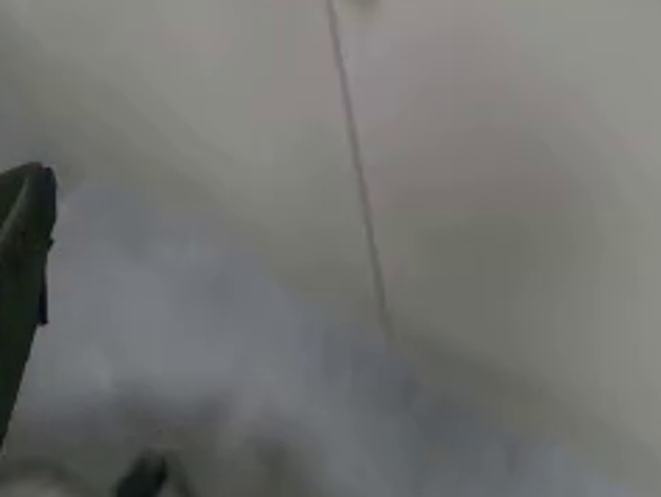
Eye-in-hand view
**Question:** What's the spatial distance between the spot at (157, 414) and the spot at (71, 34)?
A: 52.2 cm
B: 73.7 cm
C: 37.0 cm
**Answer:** C

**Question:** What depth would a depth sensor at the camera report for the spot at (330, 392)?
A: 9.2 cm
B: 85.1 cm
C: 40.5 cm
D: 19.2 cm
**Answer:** B

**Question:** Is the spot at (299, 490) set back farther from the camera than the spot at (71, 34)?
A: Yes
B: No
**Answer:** A

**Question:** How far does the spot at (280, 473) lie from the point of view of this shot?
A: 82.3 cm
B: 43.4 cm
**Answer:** A

